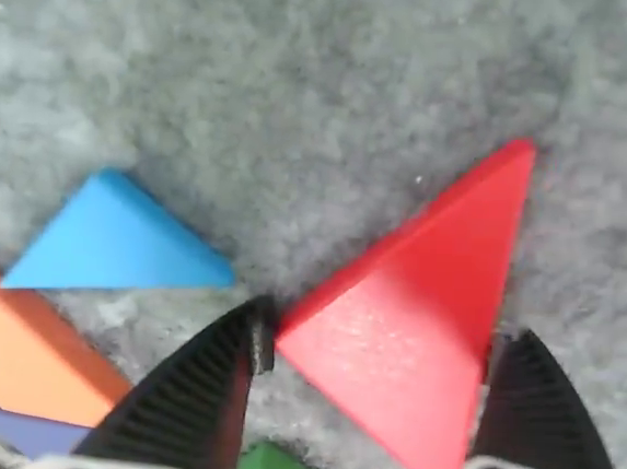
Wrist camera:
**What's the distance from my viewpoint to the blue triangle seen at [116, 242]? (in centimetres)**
Looks like 10.0 centimetres.

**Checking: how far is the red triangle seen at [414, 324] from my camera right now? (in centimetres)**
I'd say 10.6 centimetres.

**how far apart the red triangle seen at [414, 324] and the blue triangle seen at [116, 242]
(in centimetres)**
It comes to 6.4 centimetres.

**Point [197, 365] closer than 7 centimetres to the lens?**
No

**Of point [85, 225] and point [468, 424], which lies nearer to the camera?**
Point [85, 225] is the nearer one.

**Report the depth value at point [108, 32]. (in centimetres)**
Maybe 8.9 centimetres.

